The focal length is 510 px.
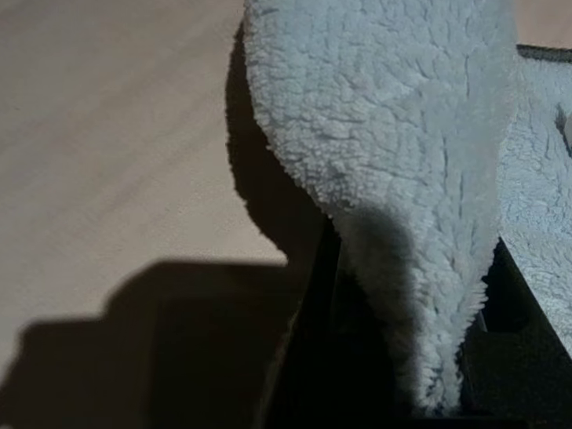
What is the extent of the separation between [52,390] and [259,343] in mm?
45

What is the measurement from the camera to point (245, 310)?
0.416 ft

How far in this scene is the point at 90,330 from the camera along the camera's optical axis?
0.410ft

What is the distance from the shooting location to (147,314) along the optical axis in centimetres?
12.6

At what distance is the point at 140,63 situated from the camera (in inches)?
5.74

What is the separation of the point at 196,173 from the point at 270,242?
0.087 feet

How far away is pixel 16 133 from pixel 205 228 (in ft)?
0.17

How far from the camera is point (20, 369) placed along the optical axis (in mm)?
122

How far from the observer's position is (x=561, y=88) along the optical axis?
140mm

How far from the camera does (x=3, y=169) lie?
0.446ft

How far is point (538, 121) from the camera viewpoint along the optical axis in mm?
135

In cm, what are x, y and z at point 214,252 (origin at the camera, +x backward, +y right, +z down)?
(-13.1, -1.7, 0.9)

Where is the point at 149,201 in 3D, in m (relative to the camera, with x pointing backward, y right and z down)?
(-0.134, -0.034, -0.003)

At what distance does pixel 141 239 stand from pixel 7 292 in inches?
1.21

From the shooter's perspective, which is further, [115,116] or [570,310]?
[115,116]

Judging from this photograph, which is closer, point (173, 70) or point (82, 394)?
point (82, 394)

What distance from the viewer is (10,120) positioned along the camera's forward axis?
0.14 m

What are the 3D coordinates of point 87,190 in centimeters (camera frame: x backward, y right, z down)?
(-13.5, -4.8, -0.6)
